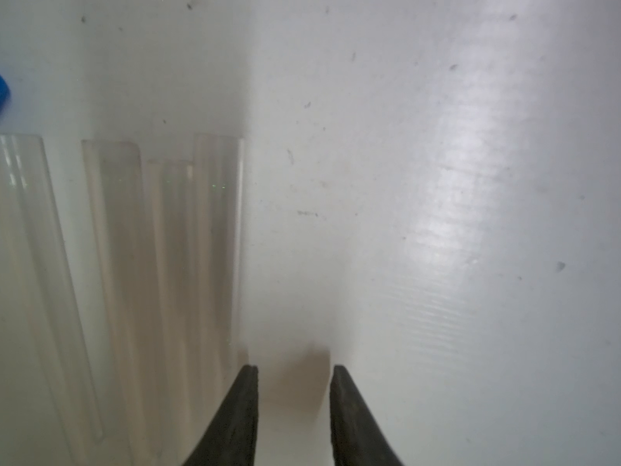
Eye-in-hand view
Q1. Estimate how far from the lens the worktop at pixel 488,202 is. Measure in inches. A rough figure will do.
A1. Approx. 3 inches

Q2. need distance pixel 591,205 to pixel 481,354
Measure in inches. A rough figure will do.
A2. Approx. 2 inches

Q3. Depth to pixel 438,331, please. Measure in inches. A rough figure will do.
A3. Approx. 4 inches

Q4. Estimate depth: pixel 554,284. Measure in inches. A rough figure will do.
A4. Approx. 3 inches

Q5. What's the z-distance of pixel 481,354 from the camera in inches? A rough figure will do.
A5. Approx. 4 inches

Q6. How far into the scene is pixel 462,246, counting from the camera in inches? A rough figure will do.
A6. Approx. 3 inches

